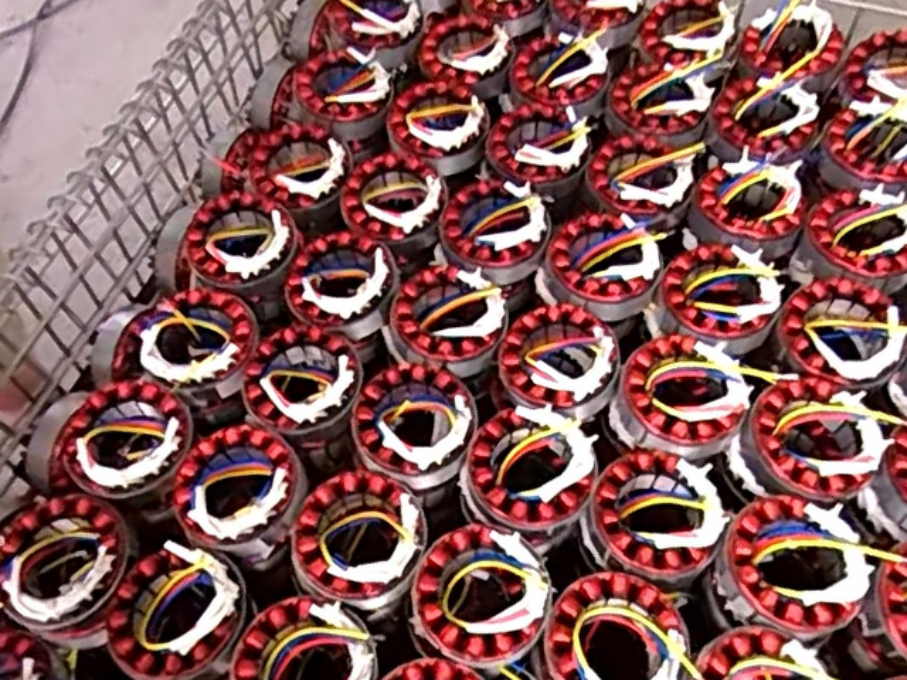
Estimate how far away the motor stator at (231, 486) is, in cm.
58.8
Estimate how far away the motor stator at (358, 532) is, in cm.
57.4
